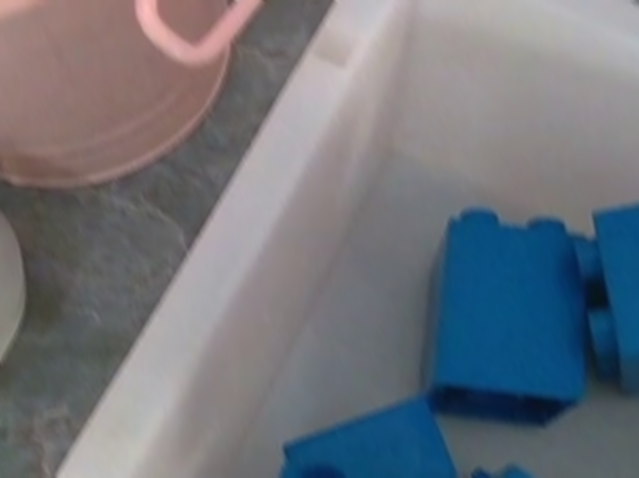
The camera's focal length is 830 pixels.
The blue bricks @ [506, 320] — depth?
0.177 meters
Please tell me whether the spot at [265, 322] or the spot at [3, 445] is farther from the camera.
The spot at [3, 445]
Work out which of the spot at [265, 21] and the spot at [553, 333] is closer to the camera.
The spot at [553, 333]
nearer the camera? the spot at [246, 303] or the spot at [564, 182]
The spot at [246, 303]
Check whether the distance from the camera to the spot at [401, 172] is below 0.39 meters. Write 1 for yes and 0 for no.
1
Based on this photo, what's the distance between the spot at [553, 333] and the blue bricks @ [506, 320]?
0.010 meters
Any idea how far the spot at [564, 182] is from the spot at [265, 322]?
0.082 meters
